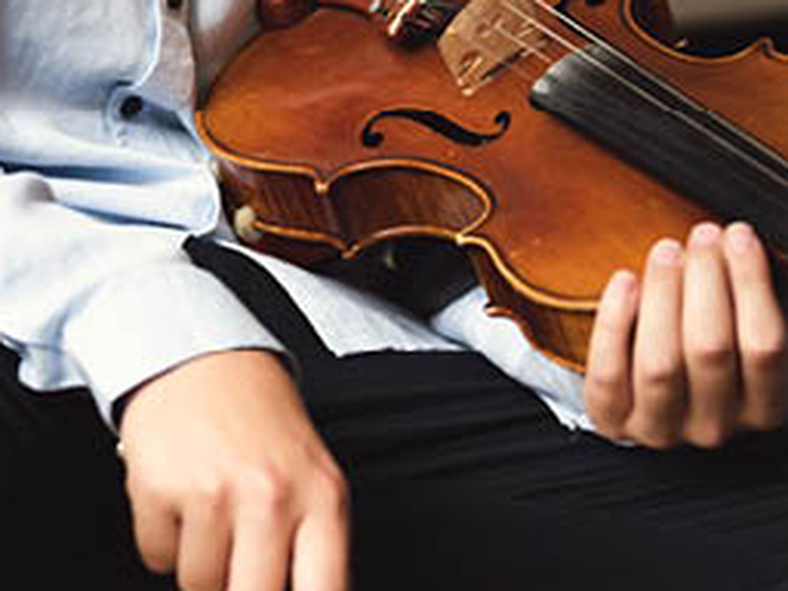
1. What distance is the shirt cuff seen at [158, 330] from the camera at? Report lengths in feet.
~5.2 feet
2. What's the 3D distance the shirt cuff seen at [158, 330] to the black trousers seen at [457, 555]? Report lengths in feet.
~0.8 feet
